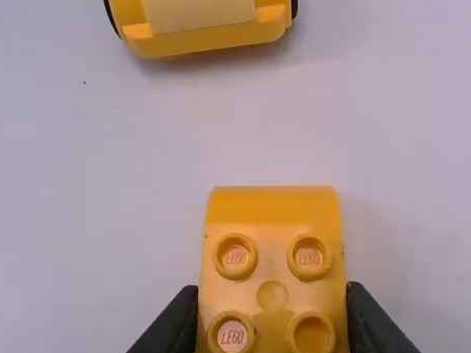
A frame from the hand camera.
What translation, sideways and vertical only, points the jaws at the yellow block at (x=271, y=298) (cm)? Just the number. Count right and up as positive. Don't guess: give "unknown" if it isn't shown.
0.0, 1.0
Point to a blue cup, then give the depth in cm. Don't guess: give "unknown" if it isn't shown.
unknown
